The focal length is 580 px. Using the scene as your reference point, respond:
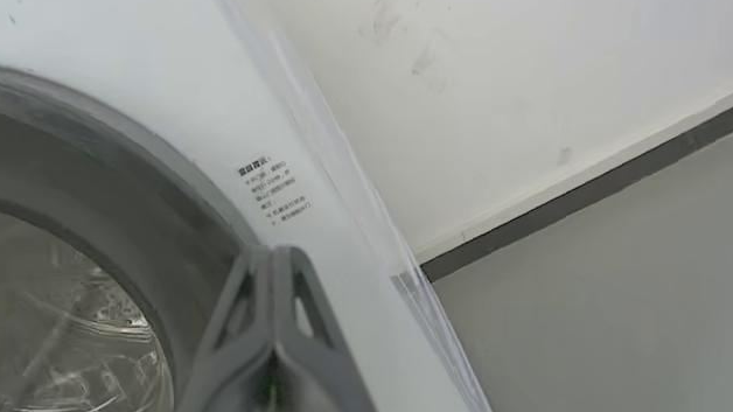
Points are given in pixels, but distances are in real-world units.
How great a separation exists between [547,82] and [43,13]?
830 millimetres

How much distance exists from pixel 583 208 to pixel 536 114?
0.195 m

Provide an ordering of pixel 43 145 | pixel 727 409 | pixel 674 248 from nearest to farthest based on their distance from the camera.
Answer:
pixel 43 145, pixel 727 409, pixel 674 248

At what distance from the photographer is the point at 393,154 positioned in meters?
1.006

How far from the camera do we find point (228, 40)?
327mm

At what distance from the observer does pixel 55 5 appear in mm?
308

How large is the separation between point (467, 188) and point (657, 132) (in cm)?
31.3

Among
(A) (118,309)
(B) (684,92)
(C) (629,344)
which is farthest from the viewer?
(B) (684,92)

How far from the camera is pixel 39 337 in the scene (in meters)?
0.438

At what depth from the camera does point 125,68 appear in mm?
325

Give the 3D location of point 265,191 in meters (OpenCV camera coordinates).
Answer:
(-0.065, -0.009, 0.364)

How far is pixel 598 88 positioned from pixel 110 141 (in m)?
0.878

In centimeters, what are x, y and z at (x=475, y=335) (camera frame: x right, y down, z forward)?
(16.6, 20.3, 93.5)

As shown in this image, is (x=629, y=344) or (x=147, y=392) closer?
(x=147, y=392)

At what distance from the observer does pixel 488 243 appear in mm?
1087

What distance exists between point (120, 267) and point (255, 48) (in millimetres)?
160

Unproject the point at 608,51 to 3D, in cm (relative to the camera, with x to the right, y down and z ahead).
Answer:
(37.1, -24.1, 98.3)

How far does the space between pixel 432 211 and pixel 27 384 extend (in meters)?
0.740

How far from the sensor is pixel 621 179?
1.061 meters

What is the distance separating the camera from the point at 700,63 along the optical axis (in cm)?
101.1

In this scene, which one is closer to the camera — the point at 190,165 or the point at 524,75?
the point at 190,165

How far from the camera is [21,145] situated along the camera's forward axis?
29.6 cm
